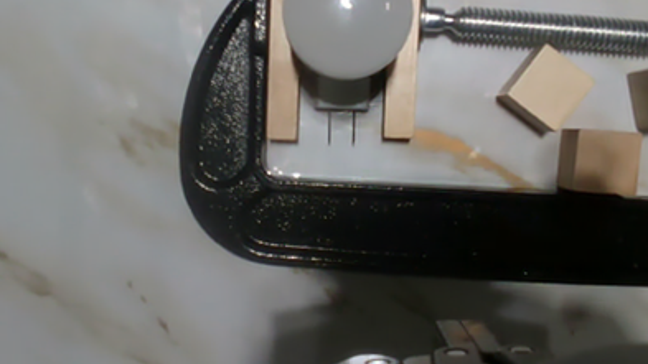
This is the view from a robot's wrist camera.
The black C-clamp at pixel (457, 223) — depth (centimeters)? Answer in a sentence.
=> The black C-clamp at pixel (457, 223) lies at roughly 37.0cm from the camera.
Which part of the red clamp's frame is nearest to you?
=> The clamp in view is black, not red.
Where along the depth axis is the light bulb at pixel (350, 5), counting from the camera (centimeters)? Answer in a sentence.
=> Looking through the camera, the light bulb at pixel (350, 5) is about 26.8cm away.
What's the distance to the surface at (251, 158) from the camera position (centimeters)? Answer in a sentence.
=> The estimated depth of the surface at (251, 158) from the camera is 36.7cm.
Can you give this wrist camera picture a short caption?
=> Workshop items on a marble-patterned surface
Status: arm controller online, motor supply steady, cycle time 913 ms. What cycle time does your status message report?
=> My status message reports a cycle time of 913 ms.
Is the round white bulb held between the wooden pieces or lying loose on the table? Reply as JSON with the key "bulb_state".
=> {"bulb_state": "held between the wooden pieces"}
